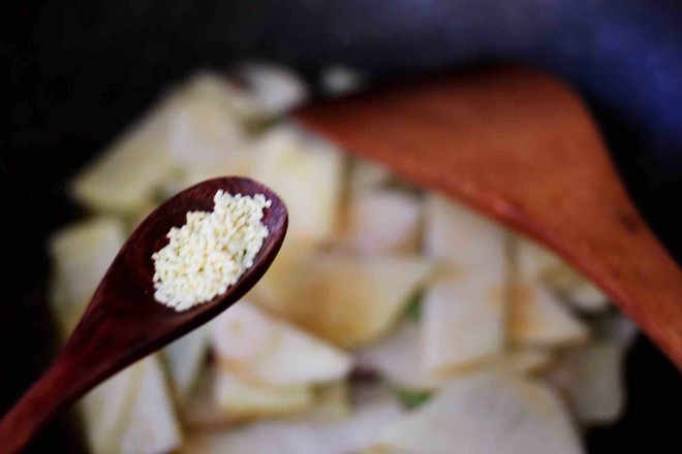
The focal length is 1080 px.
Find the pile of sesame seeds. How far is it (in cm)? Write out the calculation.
Pixel: (210, 251)
Endpoints: (159, 301), (264, 196)
Apparent size = sqrt((264 - 159)**2 + (301 - 196)**2) = 148 px
True size ~ 2.9 cm
Distance from the camera = focal length * true size / apparent size = 1080 * 2.9 / 148 = 21.2 cm
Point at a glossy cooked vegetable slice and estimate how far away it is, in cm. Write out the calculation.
Pixel: (343, 293)
Endpoints: (254, 297), (417, 289)
Apparent size = sqrt((417 - 254)**2 + (297 - 289)**2) = 163 px
True size ~ 4.1 cm
Distance from the camera = focal length * true size / apparent size = 1080 * 4.1 / 163 = 27.2 cm
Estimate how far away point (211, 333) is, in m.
0.265
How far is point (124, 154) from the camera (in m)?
0.309
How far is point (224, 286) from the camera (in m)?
0.210
